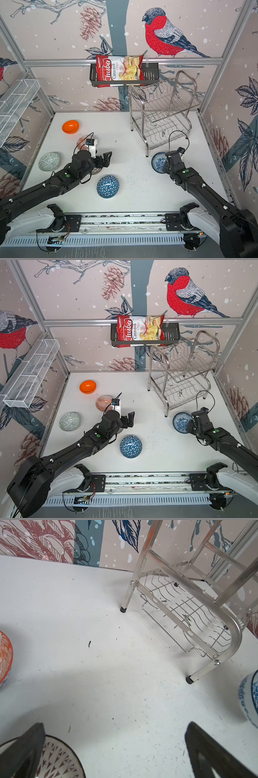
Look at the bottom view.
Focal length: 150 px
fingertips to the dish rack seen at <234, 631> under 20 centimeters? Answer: no
